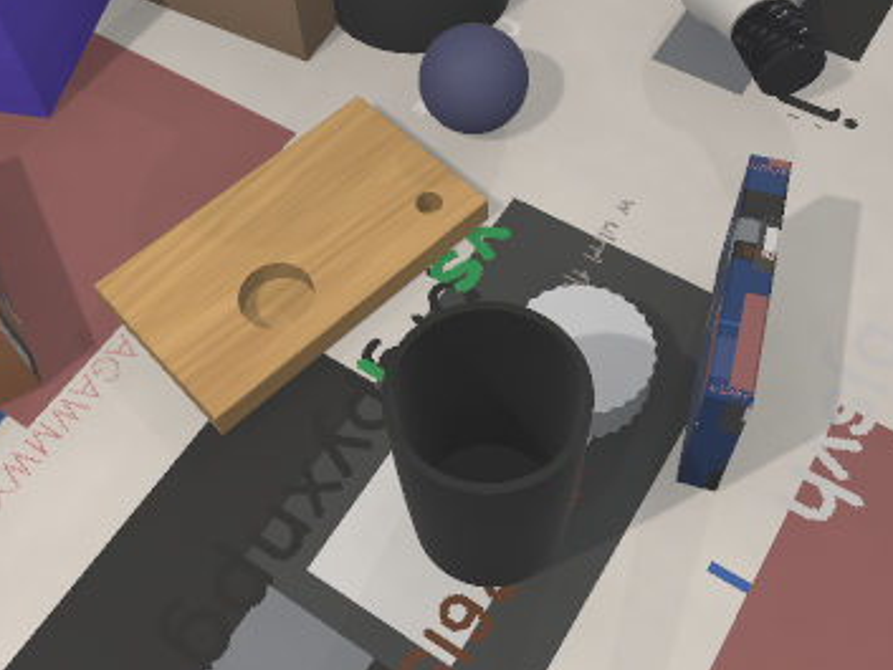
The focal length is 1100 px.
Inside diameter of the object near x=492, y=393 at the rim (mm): 46 millimetres
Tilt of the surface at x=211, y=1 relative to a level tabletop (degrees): 90°
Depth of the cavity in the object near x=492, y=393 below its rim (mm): 76 millimetres
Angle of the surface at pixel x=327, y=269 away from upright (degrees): 89°
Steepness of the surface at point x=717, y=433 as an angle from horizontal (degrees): 90°
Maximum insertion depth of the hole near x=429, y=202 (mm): 10 millimetres
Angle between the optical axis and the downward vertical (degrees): 29°
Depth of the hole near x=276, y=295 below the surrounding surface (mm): 9 millimetres
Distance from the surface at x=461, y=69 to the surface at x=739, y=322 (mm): 138 millimetres
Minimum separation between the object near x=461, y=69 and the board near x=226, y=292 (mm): 11 millimetres
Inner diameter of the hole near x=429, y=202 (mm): 9 millimetres
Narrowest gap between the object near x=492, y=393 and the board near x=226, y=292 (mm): 52 millimetres
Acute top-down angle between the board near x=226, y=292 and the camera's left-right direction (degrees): 44°
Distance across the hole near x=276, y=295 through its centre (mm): 25 millimetres
